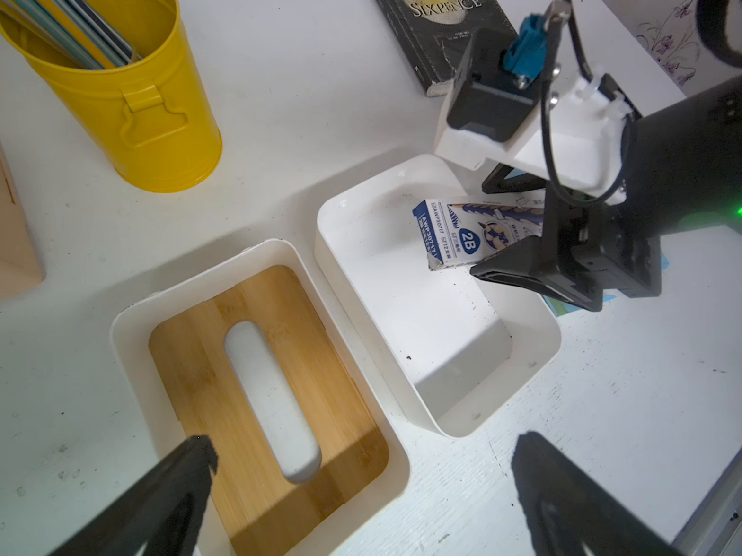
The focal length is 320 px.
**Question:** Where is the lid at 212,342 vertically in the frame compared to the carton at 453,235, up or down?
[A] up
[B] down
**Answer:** [B]

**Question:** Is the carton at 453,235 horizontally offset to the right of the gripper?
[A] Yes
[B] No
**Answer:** [A]

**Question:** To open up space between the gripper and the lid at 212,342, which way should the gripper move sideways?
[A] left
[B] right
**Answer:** [B]

